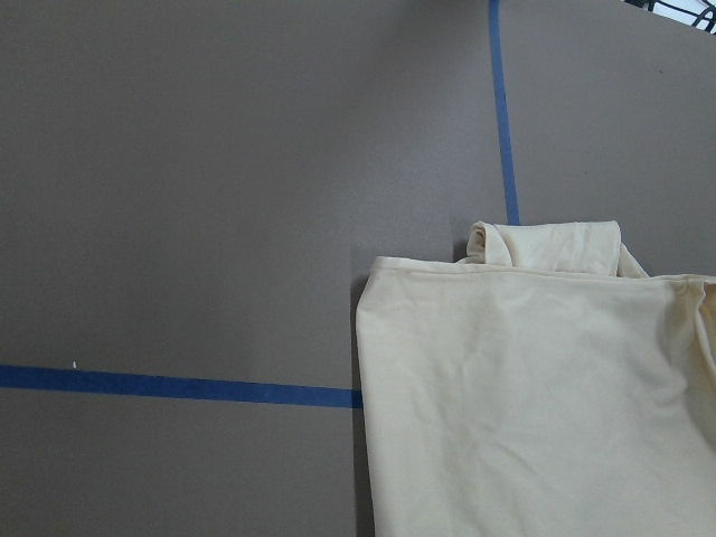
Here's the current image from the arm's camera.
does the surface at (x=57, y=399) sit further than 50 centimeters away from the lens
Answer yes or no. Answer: no
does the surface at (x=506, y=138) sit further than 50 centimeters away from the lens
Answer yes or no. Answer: no
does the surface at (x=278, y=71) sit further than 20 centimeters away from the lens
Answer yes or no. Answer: yes
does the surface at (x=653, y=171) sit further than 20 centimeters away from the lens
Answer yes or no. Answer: yes
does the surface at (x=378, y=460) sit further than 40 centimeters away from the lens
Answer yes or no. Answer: no
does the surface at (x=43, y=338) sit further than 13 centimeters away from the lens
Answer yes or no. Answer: yes
